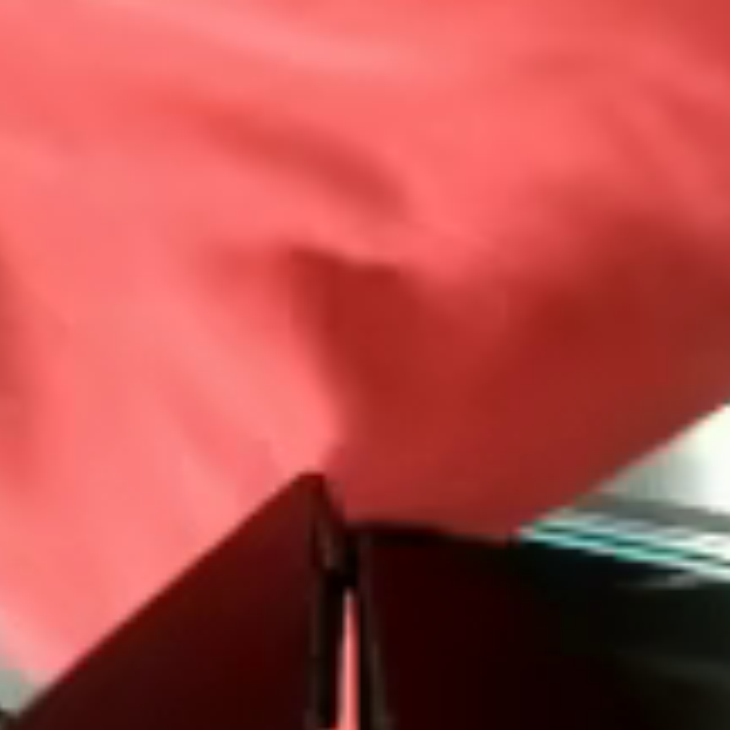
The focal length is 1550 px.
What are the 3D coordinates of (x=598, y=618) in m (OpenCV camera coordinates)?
(0.036, 0.039, 0.243)

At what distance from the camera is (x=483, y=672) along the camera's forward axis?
0.382ft

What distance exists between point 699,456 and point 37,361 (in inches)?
4.09

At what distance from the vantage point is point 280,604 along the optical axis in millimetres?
128

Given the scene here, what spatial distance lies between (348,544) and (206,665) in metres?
0.037

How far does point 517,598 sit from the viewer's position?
0.132 metres

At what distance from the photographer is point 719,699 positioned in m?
0.228

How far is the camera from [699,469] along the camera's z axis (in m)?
0.217

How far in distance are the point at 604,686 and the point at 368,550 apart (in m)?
0.035

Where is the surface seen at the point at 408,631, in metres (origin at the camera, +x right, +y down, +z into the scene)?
(0.004, 0.022, 0.130)

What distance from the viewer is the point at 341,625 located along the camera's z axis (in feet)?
0.519

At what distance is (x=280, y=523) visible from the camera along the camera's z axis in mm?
149

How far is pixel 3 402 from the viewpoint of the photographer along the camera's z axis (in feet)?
0.833

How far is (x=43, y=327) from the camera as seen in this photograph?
23.9 cm

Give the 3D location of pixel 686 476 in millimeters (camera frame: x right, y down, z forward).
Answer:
(45, 16, 221)
